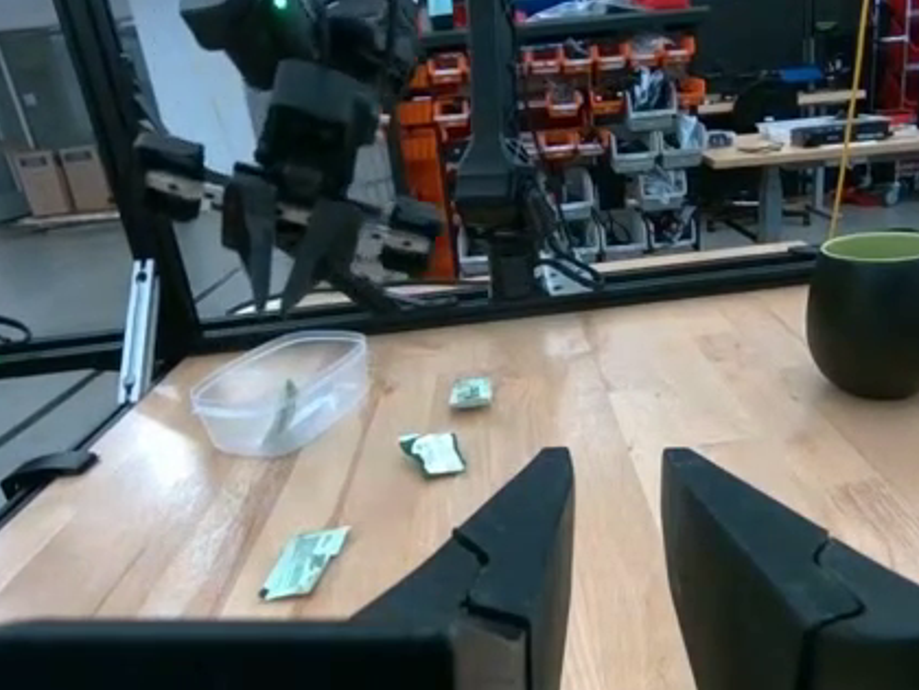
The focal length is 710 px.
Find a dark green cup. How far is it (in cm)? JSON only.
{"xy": [893, 294], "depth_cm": 46.4}
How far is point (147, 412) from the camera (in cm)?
61.7
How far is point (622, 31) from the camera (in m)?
2.27
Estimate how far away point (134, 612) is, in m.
0.37
